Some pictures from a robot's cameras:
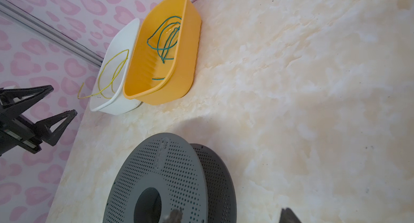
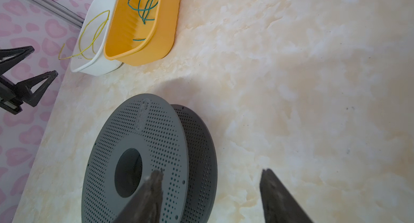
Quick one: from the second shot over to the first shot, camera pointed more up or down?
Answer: up
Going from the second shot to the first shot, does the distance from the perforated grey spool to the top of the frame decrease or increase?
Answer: increase
